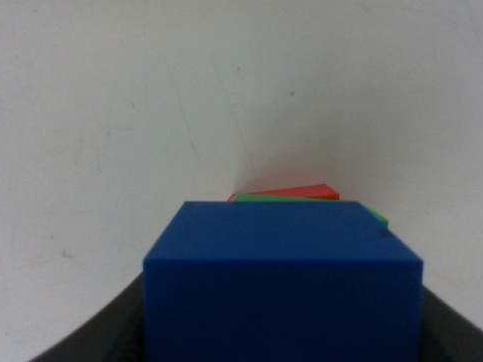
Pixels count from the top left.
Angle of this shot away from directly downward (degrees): 6 deg
